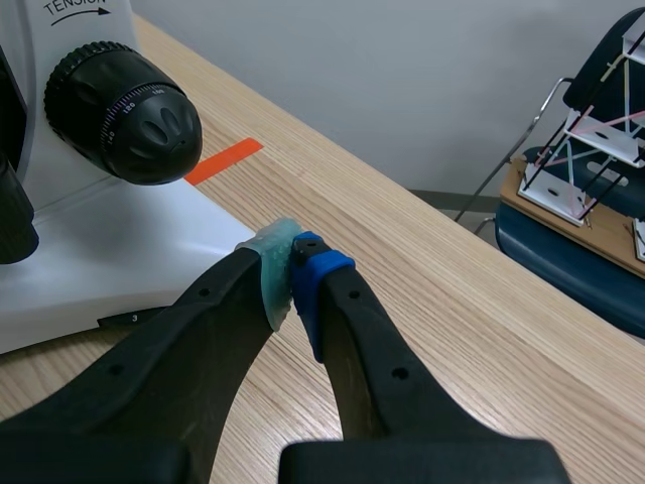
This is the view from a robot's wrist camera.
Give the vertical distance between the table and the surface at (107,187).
7.2 centimeters
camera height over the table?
24.8 centimeters
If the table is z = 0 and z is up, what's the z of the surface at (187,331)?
17.5 centimeters
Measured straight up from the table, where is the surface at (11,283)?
5.9 centimeters
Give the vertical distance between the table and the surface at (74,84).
14.4 centimeters
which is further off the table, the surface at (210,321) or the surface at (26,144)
the surface at (210,321)
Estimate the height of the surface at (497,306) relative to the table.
0.0 centimeters
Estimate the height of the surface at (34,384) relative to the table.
0.0 centimeters
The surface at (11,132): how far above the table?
11.7 centimeters
